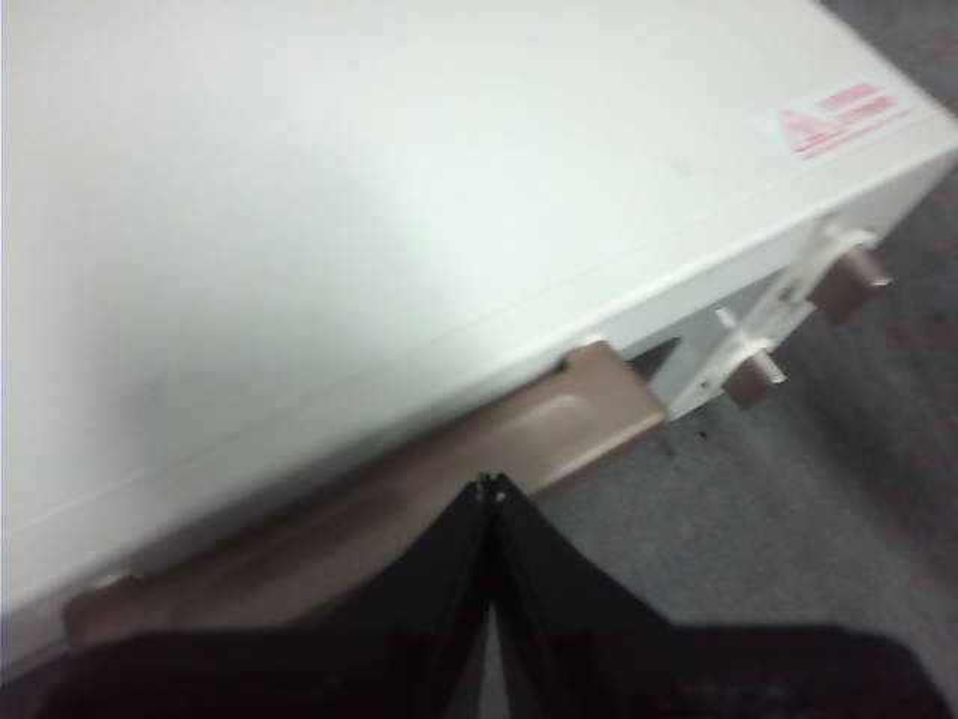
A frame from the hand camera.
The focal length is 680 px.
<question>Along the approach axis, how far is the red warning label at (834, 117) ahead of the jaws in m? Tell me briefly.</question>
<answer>0.114 m in the pointing direction.</answer>
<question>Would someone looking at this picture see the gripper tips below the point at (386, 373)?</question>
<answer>Yes.</answer>
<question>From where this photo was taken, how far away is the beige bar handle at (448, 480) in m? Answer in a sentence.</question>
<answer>The depth is 0.155 m.</answer>
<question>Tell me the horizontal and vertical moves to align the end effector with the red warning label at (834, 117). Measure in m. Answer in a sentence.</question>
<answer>0.103 m right and 0.067 m up should do it.</answer>
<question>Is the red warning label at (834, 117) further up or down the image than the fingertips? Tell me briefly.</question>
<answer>The red warning label at (834, 117) is further up in the image.</answer>
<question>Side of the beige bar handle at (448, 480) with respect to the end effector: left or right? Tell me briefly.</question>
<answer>My answer: left.</answer>
